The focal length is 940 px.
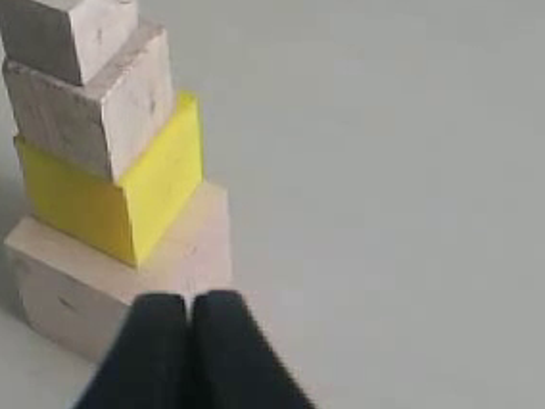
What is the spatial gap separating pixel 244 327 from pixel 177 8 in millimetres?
603

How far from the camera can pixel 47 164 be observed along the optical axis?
40.7 cm

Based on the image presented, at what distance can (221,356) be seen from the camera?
100 mm

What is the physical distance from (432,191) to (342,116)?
3.12 inches

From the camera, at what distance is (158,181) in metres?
0.42

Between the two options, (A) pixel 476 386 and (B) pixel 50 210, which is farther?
(A) pixel 476 386

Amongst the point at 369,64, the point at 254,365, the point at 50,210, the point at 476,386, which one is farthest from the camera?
the point at 369,64

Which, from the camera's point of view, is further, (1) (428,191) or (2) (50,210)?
(1) (428,191)

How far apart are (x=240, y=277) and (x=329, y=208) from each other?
7.0 centimetres

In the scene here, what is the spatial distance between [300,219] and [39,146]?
0.658 ft

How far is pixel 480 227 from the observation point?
1.828 ft

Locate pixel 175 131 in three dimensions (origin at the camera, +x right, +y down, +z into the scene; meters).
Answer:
(-0.043, -0.032, 0.418)

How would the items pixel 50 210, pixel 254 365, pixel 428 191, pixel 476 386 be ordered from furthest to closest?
pixel 428 191 → pixel 476 386 → pixel 50 210 → pixel 254 365

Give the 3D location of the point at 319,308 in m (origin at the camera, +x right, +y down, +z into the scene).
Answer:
(0.025, 0.055, 0.523)

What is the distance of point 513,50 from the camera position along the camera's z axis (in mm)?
649

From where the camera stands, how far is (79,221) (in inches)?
17.03

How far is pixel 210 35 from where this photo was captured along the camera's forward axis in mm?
665

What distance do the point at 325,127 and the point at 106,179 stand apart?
0.786 ft

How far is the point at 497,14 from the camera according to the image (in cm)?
67.2

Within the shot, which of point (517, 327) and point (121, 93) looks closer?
point (121, 93)

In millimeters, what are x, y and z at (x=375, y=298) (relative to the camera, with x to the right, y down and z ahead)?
(54, 50, 527)

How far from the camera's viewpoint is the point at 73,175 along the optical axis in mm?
404

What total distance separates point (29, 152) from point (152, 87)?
0.07 metres
